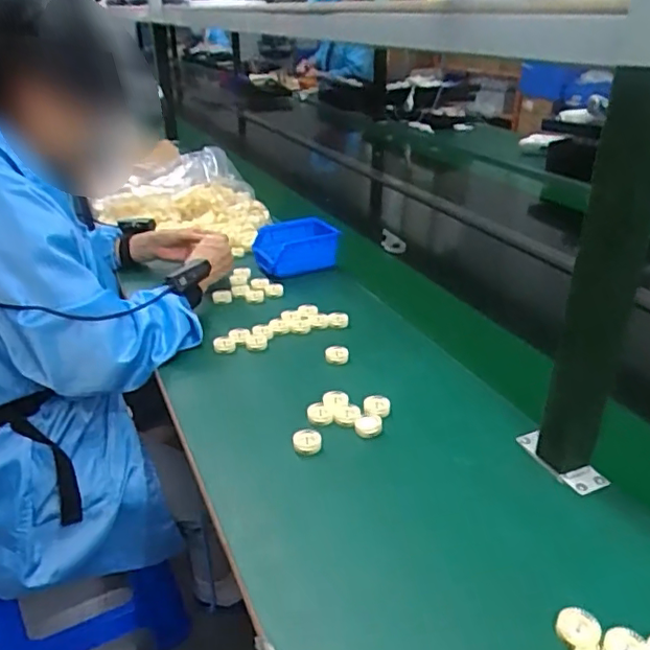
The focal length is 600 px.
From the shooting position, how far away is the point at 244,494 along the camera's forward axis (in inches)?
24.23

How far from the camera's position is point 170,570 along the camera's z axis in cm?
132.0

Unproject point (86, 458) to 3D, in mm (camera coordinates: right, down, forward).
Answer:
(-393, 219, 983)

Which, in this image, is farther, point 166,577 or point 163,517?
point 166,577

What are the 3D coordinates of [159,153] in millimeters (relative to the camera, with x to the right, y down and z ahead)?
(-542, -563, 1956)

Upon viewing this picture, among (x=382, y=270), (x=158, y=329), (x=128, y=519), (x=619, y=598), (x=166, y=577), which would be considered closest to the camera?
(x=619, y=598)

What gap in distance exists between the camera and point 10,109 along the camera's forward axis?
39.72 inches

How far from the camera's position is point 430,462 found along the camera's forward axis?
2.129 feet

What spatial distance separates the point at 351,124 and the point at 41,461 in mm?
2172

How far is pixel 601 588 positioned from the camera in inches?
20.73

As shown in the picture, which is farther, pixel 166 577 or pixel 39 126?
pixel 166 577

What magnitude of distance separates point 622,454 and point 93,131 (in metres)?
0.926

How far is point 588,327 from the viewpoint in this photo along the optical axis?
63.1cm

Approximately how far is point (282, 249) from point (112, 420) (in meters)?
0.418

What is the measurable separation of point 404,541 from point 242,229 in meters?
0.827

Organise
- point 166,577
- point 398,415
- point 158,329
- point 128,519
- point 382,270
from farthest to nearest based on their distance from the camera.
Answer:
point 166,577
point 382,270
point 128,519
point 158,329
point 398,415

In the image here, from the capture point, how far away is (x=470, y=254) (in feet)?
5.550

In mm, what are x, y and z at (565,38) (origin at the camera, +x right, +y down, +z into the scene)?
(229, -273, 568)

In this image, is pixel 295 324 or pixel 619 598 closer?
pixel 619 598

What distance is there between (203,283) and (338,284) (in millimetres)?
244

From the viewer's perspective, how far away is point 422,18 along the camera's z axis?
0.750 metres

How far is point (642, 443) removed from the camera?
632 millimetres

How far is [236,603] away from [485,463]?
882mm
